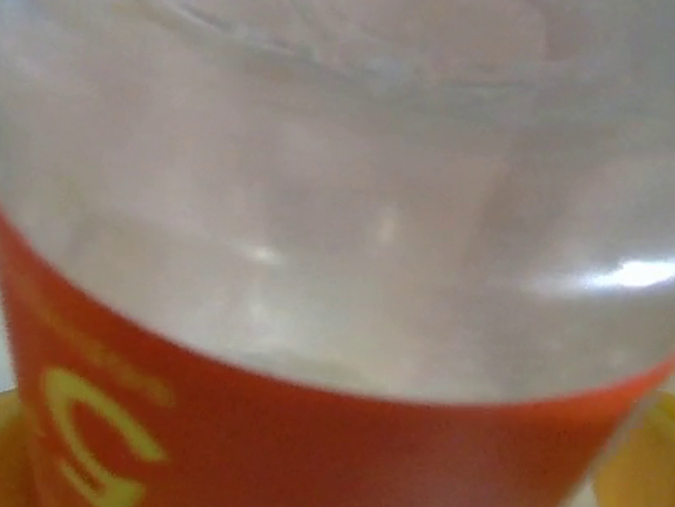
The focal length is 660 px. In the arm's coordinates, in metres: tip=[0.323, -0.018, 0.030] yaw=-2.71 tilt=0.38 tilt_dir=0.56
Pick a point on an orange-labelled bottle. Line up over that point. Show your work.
Orange-labelled bottle: at (341, 263)
Where the gripper would land: (338, 397)
Offset right in the image ~ -0.002 m
Offset up in the image ~ 0.021 m
Image right, in the arm's axes = (cos(yaw), sin(yaw)) = (cos(-2.71), sin(-2.71)) = (-0.908, -0.418)
Image up, in the arm's axes = (-sin(yaw), cos(yaw)) = (0.418, -0.908)
Move = offset right * image right + offset up * image up = -0.002 * (-0.908, -0.418) + 0.021 * (0.418, -0.908) = (0.011, -0.018) m
New position = tip + move = (0.323, -0.018) + (0.011, -0.018) = (0.334, -0.036) m
Distance to move = sqrt(0.011**2 + (-0.018)**2) = 0.021 m
Lined up already (within 0.02 m)? 0.021 >= 0.02, so no
